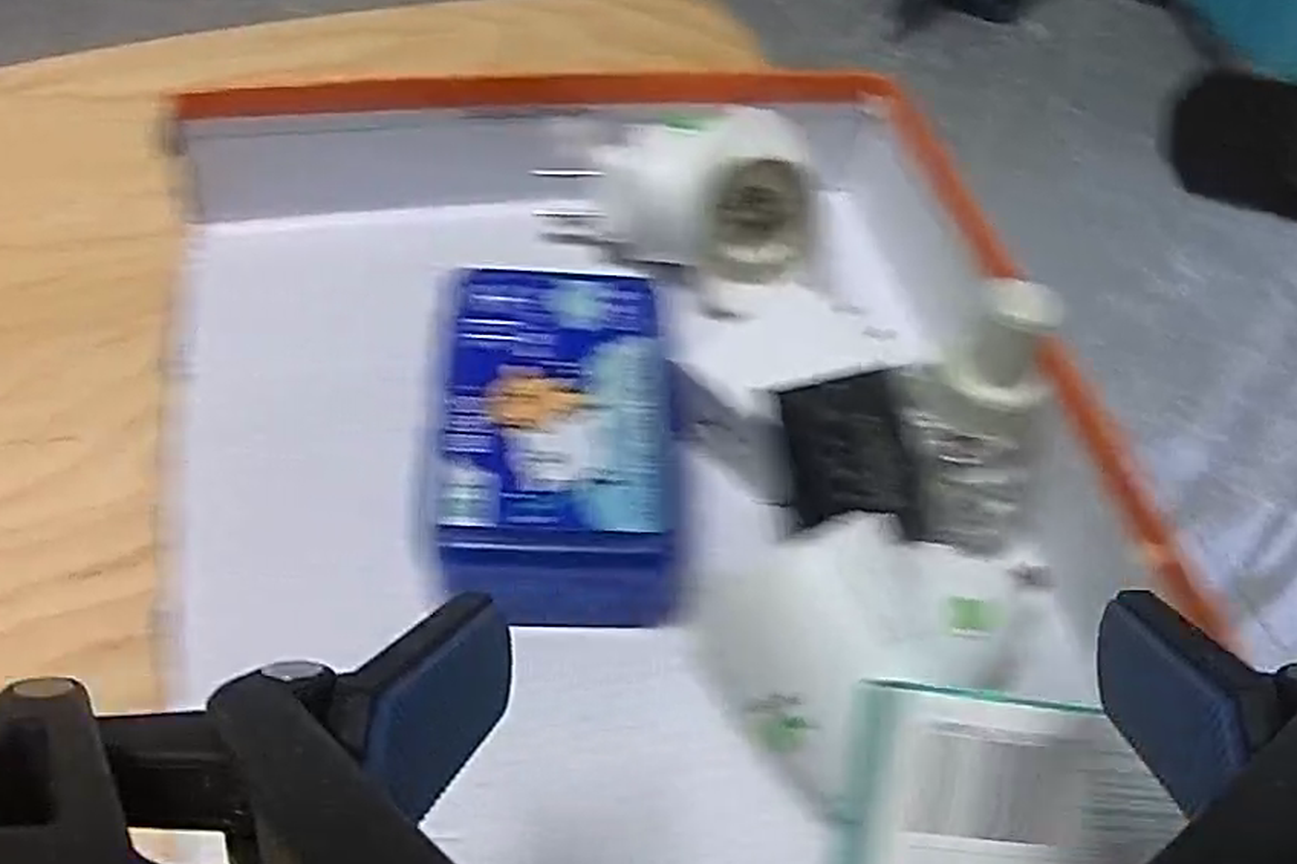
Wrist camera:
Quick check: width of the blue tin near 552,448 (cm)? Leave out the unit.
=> 5.6
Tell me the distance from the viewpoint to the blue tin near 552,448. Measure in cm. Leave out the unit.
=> 25.6
